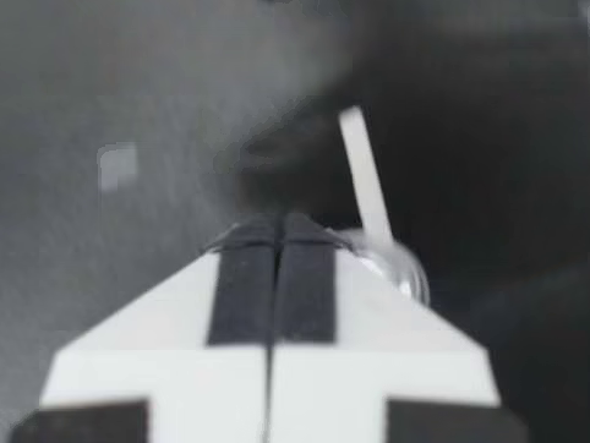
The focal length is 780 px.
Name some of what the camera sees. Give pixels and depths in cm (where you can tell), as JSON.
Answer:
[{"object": "cup", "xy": [397, 267]}, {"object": "strip", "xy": [362, 173], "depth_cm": 31.3}]

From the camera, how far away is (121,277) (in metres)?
0.322

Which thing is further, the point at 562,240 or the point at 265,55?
the point at 265,55

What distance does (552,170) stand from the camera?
0.291 metres

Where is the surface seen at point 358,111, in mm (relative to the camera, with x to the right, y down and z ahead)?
(26, -46, 331)

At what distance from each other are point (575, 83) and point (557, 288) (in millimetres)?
89

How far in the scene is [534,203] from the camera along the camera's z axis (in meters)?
0.286

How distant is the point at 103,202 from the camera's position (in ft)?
1.136

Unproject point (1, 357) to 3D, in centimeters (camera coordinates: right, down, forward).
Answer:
(-12.2, 5.7, 31.8)

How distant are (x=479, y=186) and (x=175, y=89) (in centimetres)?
15.4

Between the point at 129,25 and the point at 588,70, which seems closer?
the point at 588,70

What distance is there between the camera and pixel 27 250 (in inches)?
13.57

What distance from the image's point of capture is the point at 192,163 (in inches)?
13.49

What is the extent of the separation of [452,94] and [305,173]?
6.8 cm

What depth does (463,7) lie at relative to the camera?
346 millimetres

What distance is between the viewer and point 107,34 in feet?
1.329

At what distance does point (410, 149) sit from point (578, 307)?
3.60 inches
